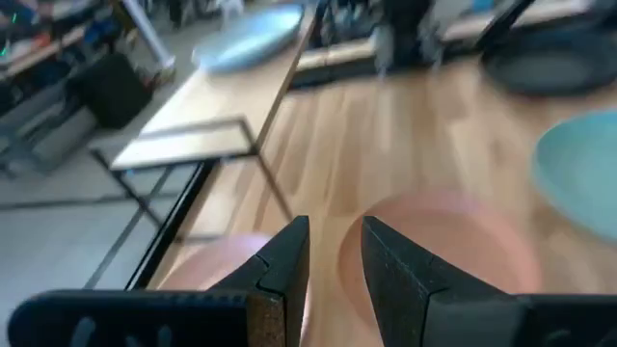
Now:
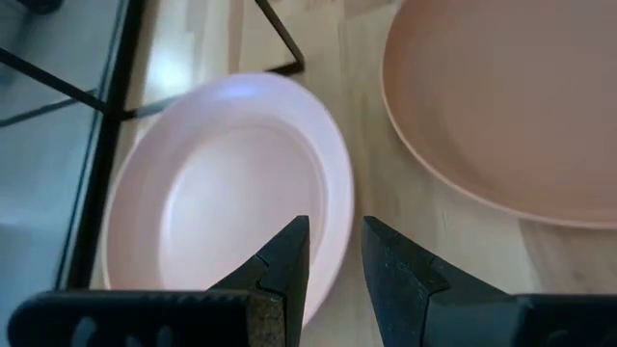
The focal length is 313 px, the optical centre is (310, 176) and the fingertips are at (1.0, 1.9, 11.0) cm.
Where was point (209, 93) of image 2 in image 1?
[238, 241]
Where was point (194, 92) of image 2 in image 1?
[230, 237]
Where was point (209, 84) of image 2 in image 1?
[240, 235]
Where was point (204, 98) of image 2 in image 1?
[234, 243]
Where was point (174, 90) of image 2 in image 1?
[214, 229]
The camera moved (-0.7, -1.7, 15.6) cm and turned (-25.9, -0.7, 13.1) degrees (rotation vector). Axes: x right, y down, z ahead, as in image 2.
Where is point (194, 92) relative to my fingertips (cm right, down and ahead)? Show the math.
In image 1: (230, 237)
Lens distortion: small
With the camera's turn undone = (230, 237) rotated by (25.9, 0.7, -13.1) degrees = (233, 111)
Shift in x = 233 - 194 = 39 px
Pixels from centre = 233 - 310 = -77 px
Depth = (focal length × move right - pixels from centre × move ahead) / shift = (313 × (-0.7) - (-77) × 15.6) / 39 = (-219.1 - (-1201.2)) / 39 = 982.1 / 39 = 25.2 cm
Right of the camera = (x - centre x) × depth / focal length = (194 - 310) × 25.2 / 313 = -9.3 cm
Down from the camera = (y - centre y) × depth / focal length = (92 - 176) × 25.2 / 313 = -6.8 cm
From the fingertips = (right, down, depth) - fingertips = (-9.3, -6.8, 25.2) - (1.0, 1.9, 11.0) = (-10.3, -8.7, 14.2) cm
If I closed now, would that point be between the fingertips? no
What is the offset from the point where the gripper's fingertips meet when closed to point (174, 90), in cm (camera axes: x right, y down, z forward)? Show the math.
In image 1: (214, 229)
Lens distortion: small
With the camera's turn undone = (214, 229) rotated by (25.9, 0.7, -13.1) degrees = (215, 107)
Shift in x = 215 - 174 = 41 px
Pixels from centre = 215 - 310 = -95 px
Depth = (focal length × move right - pixels from centre × move ahead) / shift = (313 × (-0.7) - (-95) × 15.6) / 41 = (-219.1 - (-1482)) / 41 = 1262.9 / 41 = 30.8 cm
Right of the camera ≈ -13.5 cm
Down from the camera ≈ -8.5 cm
From the fingertips = (right, down, depth) - fingertips = (-13.5, -8.5, 30.8) - (1.0, 1.9, 11.0) = (-14.5, -10.4, 19.8) cm
If I closed now, would that point be between the fingertips? no
